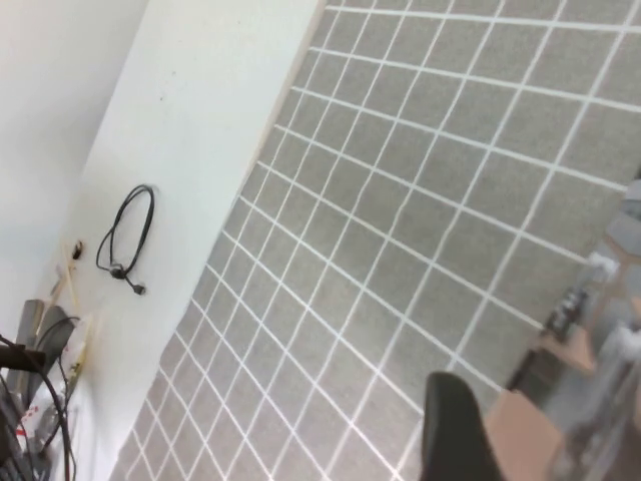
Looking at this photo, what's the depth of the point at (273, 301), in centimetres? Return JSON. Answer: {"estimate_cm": 51.1}
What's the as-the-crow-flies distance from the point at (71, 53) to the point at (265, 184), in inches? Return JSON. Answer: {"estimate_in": 24.3}
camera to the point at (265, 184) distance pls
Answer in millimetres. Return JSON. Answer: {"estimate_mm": 576}
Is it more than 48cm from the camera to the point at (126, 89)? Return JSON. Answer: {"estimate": true}
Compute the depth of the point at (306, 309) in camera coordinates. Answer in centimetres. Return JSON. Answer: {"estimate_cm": 47.5}
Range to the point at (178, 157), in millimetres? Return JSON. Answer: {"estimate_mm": 738}
